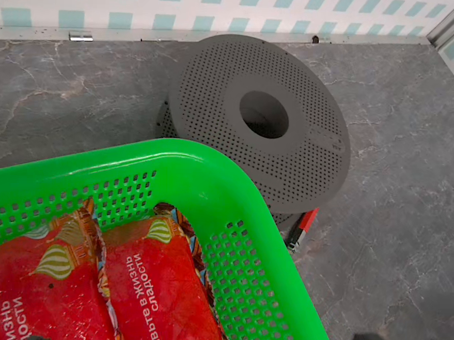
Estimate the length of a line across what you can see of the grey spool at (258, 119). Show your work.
True span ~ 19.0 cm
Endpoints: (182, 63), (342, 182)
Span in the image = sqrt((342 - 182)**2 + (182 - 63)**2) = 199 px
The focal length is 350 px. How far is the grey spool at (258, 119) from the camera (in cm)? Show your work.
Distance = focal length * true span / span in the image = 350 * 19.0 / 199 = 33.4 cm
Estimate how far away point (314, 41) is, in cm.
55.3
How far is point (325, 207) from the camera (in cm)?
40.0
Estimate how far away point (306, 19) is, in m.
0.55
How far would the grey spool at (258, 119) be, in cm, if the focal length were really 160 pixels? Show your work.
Distance = focal length * true span / span in the image = 160 * 19.0 / 199 = 15.3 cm
